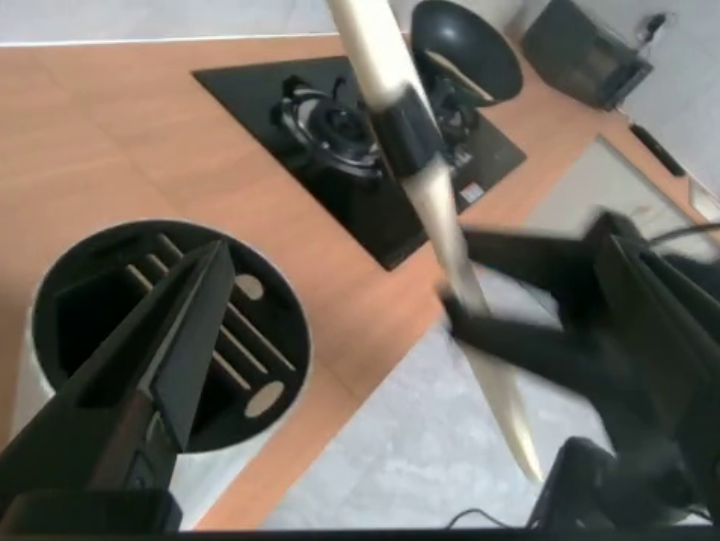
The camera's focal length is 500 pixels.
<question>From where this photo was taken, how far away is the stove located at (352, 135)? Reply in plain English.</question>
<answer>0.77 meters.</answer>
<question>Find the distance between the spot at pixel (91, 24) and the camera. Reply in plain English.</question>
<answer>Roughly 0.62 meters.</answer>
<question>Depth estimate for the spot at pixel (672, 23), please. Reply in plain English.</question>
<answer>That's 1.96 meters.</answer>
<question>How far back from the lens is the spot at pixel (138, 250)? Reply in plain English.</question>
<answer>It's 0.28 meters away.</answer>
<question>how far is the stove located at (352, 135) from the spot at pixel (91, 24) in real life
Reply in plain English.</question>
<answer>The distance is about 0.37 meters.</answer>
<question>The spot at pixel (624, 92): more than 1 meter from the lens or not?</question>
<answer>yes</answer>
